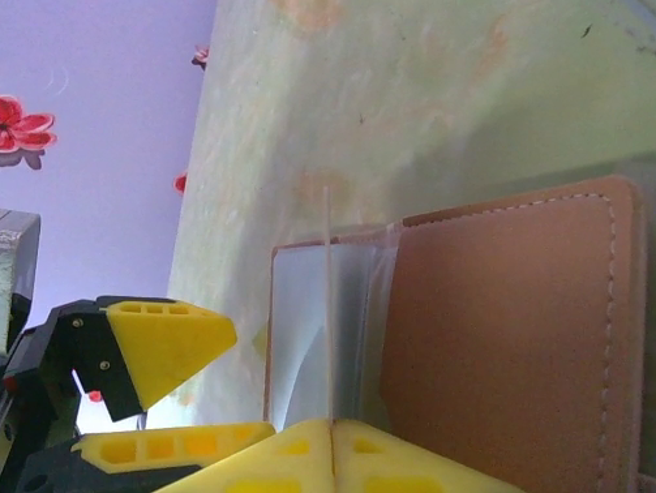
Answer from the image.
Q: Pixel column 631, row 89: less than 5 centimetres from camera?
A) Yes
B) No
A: B
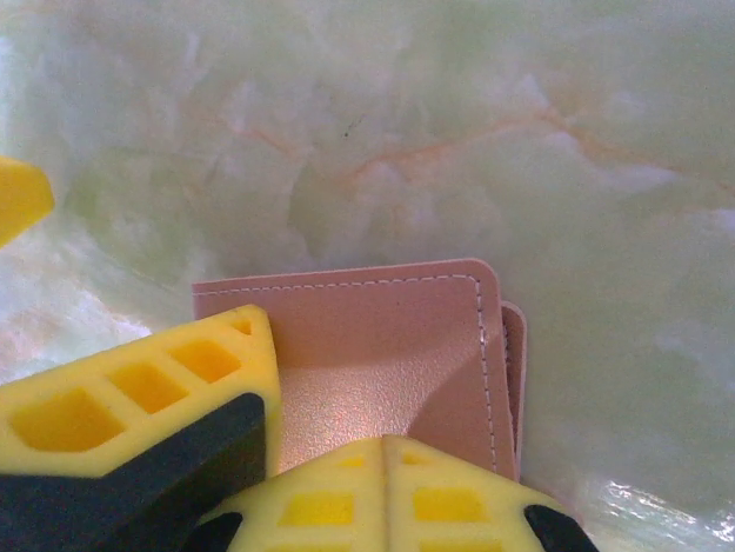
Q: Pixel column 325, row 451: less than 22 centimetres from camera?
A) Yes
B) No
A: A
